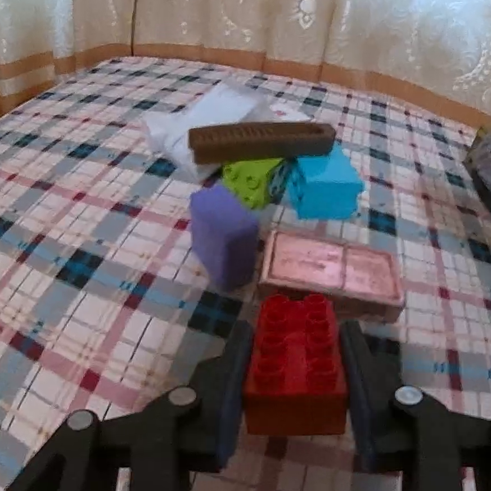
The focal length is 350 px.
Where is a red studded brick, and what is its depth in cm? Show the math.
Position in the image: (291, 382)
Opposite edges: (250, 365), (342, 365)
Apparent span = 342 − 250 = 92 px
Physical span ≈ 2.6 cm
Depth = focal length × physical span ÷ apparent span = 350 × 2.6 ÷ 92 = 9.9 cm
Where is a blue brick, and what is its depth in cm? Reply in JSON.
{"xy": [324, 189], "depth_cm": 21.3}
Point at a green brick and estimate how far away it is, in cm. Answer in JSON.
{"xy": [252, 183], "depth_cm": 21.1}
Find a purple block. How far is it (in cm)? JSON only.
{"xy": [224, 237], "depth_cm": 15.1}
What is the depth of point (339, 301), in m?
0.16
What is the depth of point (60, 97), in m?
0.33
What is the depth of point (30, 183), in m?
0.21
